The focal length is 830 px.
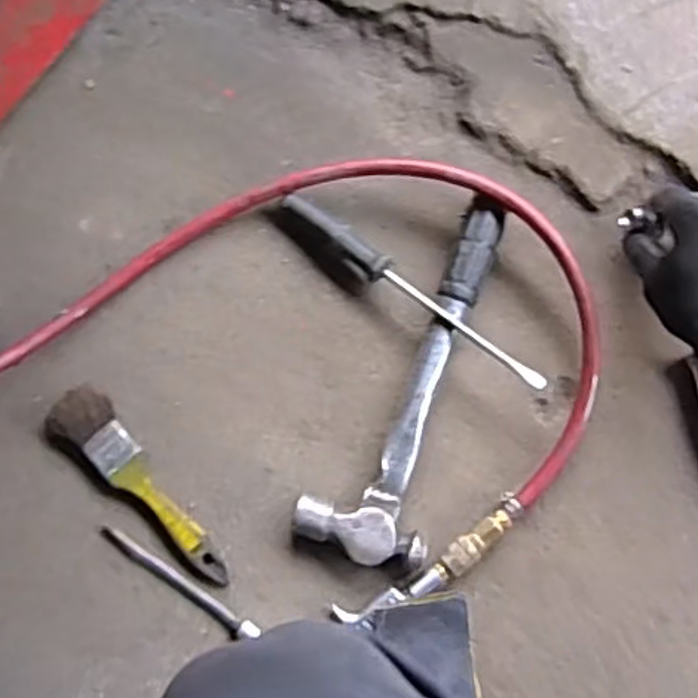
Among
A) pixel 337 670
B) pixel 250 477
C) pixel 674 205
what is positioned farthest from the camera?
pixel 250 477

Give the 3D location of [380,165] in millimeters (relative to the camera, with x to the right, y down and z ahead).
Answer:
(25, -141, 634)

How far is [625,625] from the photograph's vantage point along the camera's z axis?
0.617 meters

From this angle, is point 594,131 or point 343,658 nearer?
point 343,658

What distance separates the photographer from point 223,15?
69.0 cm

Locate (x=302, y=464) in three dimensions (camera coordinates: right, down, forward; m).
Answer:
(-0.036, 0.089, 0.641)

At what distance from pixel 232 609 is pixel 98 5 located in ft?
1.598

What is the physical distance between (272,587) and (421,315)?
23.4 centimetres

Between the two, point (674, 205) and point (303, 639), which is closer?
point (303, 639)

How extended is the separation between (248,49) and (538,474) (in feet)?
1.358

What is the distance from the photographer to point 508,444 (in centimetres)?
63.9

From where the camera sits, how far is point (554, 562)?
623mm

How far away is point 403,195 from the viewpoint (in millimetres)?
662

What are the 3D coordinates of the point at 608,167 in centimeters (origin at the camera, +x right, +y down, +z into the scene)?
(20.4, -14.3, 65.1)

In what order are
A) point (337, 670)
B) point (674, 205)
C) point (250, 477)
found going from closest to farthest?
point (337, 670) < point (674, 205) < point (250, 477)

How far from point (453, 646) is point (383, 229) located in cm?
32.1

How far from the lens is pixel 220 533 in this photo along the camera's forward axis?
24.90 inches

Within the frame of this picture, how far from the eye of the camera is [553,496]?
24.82 inches

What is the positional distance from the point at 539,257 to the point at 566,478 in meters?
0.172

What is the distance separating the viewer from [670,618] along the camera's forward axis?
0.614 m

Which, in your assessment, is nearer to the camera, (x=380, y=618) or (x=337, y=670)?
(x=337, y=670)

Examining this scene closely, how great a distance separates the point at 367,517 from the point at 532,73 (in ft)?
1.226

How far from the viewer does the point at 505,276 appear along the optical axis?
65.4 centimetres
